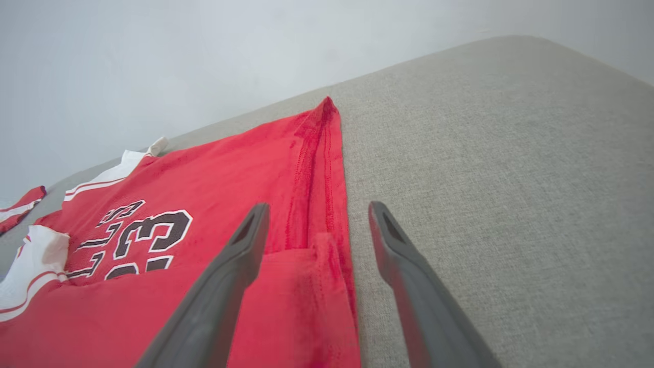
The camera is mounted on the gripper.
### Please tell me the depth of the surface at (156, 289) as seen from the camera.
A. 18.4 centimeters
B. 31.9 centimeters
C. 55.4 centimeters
A.

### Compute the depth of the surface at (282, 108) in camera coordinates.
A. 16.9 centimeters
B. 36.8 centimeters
B.

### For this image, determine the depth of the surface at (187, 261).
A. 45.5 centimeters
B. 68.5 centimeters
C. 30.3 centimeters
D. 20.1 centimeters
D.

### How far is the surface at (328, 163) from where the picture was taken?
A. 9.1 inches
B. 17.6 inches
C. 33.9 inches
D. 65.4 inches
A.

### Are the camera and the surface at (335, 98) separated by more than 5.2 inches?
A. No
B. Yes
B.

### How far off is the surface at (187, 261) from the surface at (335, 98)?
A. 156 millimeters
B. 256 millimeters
B.

